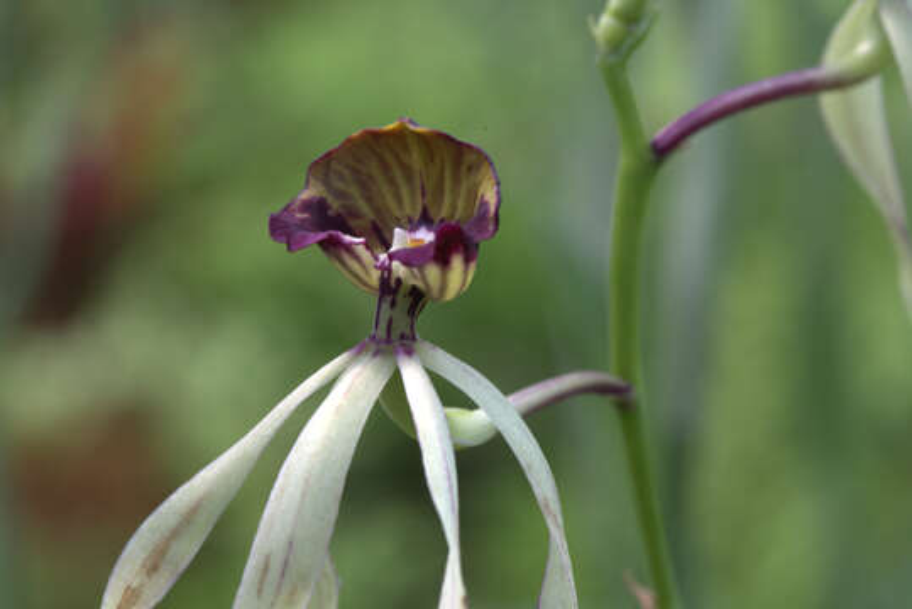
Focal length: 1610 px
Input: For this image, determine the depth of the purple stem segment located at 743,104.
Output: 151 mm.
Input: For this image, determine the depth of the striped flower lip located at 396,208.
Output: 147 mm.
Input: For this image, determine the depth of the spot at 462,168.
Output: 143 mm.
